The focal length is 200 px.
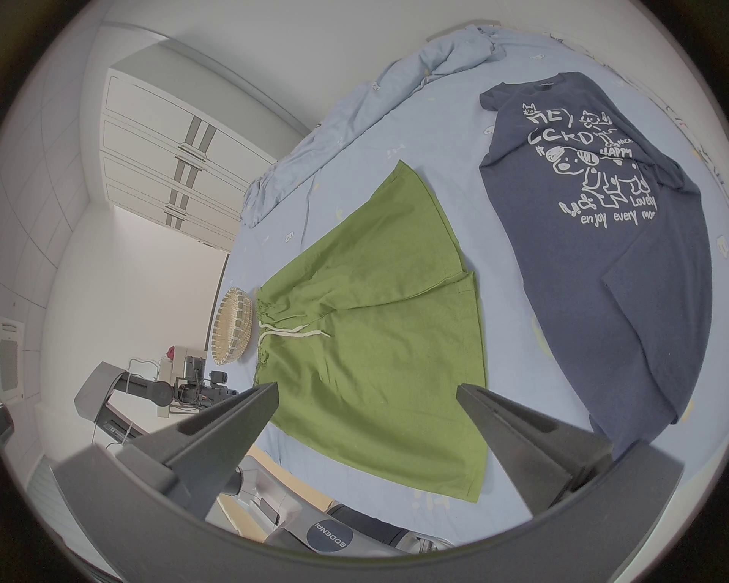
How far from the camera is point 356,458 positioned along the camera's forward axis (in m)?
0.23

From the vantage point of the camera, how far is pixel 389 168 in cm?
38.8

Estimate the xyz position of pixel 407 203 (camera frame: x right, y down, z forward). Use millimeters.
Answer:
(74, -149, 311)

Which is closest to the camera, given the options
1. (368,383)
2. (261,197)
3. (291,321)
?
(368,383)

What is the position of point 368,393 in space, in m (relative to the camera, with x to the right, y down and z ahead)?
(0.006, 0.145, 0.261)

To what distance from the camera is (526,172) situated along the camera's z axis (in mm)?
201

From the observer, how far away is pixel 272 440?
0.36m

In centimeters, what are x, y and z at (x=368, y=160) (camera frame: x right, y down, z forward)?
(1.2, -34.2, 45.6)

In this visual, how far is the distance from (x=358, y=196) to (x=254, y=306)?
482 mm

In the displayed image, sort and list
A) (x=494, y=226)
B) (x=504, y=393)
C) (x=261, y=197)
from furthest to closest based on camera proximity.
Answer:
(x=261, y=197) > (x=494, y=226) > (x=504, y=393)

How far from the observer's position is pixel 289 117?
1204 mm

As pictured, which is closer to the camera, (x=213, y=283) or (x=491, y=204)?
(x=491, y=204)

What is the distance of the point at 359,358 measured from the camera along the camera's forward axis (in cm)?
29.0

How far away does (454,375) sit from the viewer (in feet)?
0.66

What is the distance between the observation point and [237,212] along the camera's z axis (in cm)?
155.6

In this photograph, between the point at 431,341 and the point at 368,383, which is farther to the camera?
the point at 368,383

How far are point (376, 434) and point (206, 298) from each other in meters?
3.71

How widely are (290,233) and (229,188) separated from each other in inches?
49.94

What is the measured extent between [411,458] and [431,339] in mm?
152

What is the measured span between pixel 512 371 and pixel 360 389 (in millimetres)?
201

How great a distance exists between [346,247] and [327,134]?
0.55 meters

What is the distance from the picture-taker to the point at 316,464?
0.27 meters
